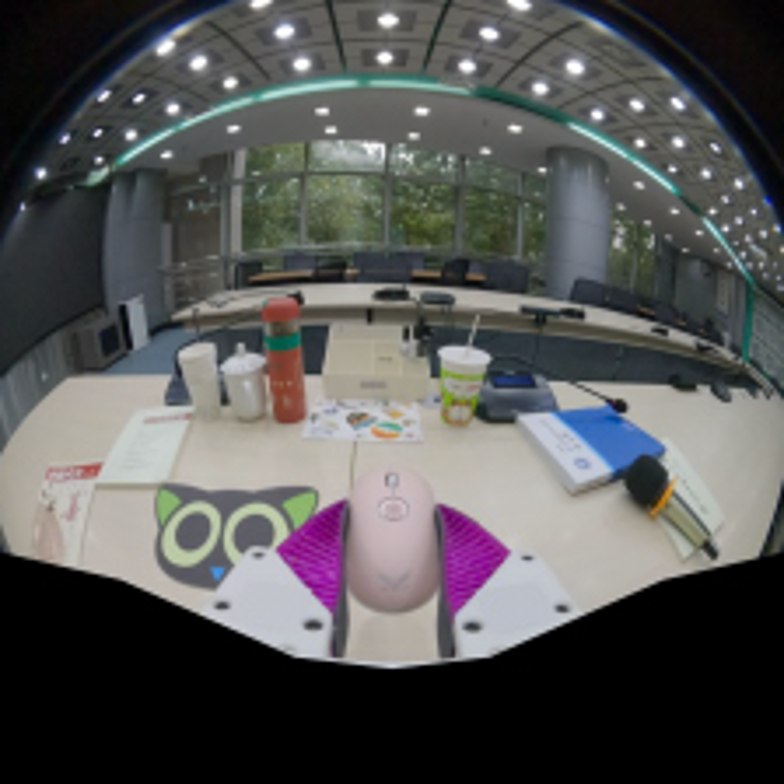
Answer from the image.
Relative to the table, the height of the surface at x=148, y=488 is 0 inches.
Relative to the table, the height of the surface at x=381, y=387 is 1 inch.
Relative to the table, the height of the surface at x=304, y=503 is 0 inches.
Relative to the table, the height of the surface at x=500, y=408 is 1 inch.
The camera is 12 inches above the table.
